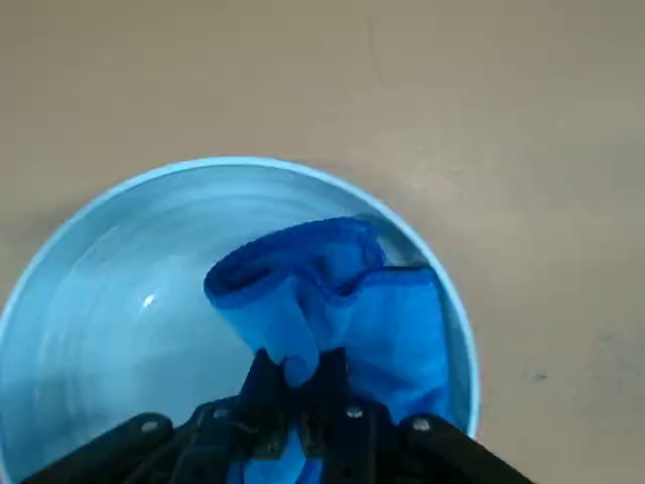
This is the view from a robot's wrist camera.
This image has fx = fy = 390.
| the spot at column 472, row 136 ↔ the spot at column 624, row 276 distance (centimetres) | 10.1 |
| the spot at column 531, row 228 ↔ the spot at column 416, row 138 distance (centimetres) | 6.9 |
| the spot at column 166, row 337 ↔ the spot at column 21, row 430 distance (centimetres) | 6.6 |
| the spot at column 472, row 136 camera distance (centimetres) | 17.9 |
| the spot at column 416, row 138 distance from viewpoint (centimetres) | 17.8 |
